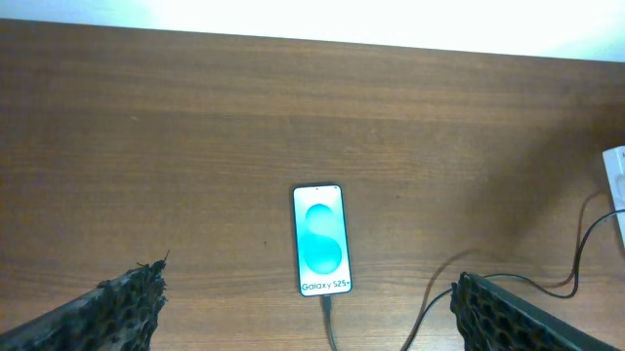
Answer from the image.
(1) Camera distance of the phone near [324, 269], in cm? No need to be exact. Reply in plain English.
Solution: From the viewpoint of this photo, the phone near [324, 269] is 46 cm away.
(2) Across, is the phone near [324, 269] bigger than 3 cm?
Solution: yep
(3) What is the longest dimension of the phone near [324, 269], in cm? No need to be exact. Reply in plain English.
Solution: The overall length of the phone near [324, 269] works out to 16 cm.
